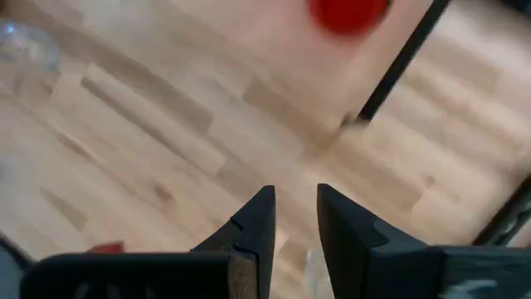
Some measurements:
**Which way is the round red vase from the fingertips, left or right, and how far?**
Right 1.9 inches.

**Would a 10 inches advance of the TCP along its approach vector fall short of the round red vase?**
Nope.

